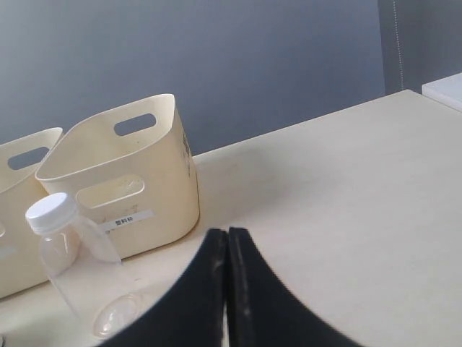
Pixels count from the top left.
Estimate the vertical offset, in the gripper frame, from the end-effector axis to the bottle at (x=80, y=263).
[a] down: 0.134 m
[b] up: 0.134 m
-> a
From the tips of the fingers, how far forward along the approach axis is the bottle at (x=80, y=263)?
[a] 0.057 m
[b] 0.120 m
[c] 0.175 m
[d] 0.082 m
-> c
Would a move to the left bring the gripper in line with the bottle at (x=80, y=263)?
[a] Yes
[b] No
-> a
